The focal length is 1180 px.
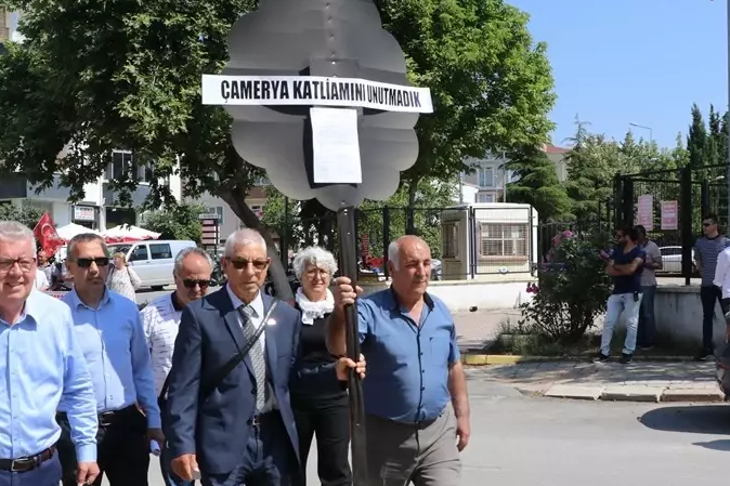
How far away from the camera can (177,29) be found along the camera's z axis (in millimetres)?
22584

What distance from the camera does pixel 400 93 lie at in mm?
5693

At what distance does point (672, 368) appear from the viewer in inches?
619

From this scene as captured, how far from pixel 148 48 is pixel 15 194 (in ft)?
108

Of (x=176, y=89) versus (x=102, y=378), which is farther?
(x=176, y=89)

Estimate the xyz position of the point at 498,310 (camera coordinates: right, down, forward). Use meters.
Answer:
(3.50, 1.76, 30.88)

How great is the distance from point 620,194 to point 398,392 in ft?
46.0

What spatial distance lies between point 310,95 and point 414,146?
72cm

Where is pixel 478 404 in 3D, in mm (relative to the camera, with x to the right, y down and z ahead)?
(1326, 1891, 13754)

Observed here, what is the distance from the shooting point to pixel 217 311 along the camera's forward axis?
16.8ft

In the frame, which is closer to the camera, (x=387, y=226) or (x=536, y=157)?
(x=387, y=226)

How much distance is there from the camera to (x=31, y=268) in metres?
4.41

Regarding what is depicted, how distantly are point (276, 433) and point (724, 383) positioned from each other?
723 centimetres

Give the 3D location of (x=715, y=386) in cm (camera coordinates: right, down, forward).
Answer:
(410, 169, 1384)

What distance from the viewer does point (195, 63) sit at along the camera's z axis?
2256 cm

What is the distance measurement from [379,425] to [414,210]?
22.1 metres

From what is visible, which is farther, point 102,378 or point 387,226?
point 387,226

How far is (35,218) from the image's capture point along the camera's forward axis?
168 feet

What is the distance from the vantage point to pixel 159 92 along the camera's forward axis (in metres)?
22.1

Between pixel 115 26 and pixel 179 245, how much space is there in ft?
75.2

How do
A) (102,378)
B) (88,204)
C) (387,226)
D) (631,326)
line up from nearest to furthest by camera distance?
(102,378) < (631,326) < (387,226) < (88,204)

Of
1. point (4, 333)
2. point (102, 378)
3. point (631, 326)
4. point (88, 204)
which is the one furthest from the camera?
point (88, 204)

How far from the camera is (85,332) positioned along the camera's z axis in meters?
5.33
